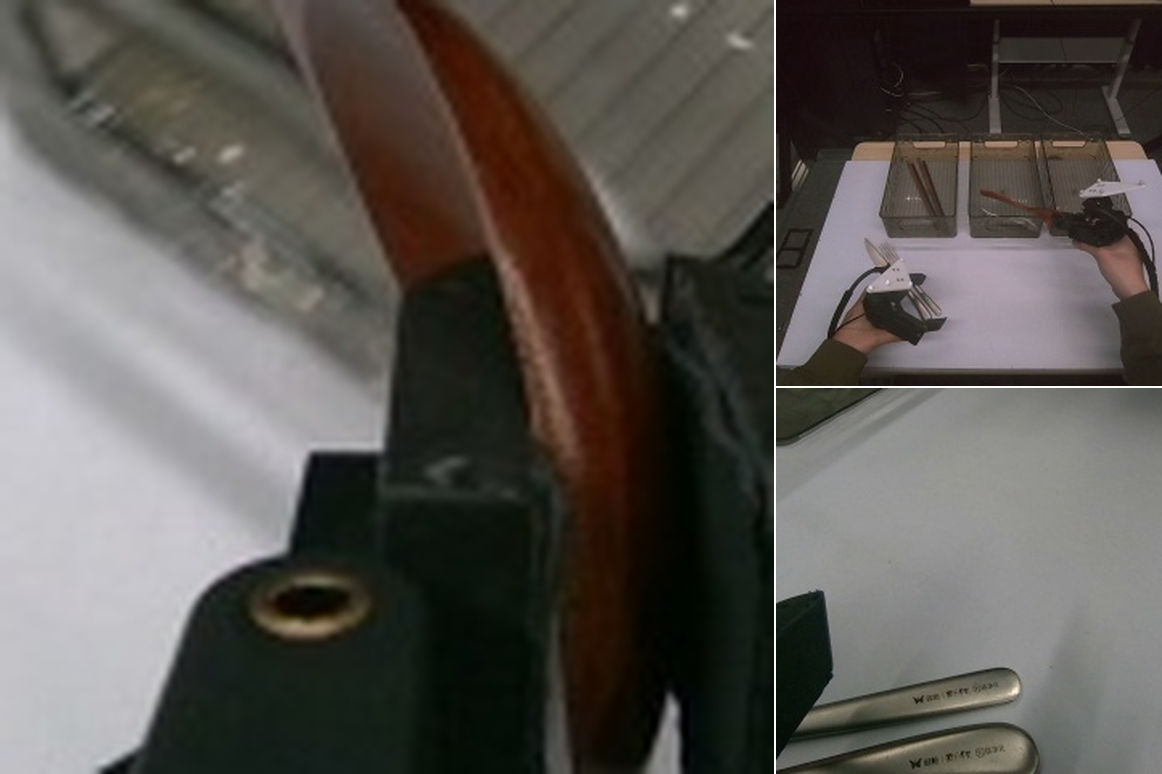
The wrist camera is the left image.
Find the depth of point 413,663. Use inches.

Maybe 2.6 in.

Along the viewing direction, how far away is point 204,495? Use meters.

Estimated at 0.229 m.

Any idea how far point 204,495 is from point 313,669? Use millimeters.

Close to 165 mm.

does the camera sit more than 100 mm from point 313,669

No.

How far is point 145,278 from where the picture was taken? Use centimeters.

The camera is 25.1 cm from point 145,278.

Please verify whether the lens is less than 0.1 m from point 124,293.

No.

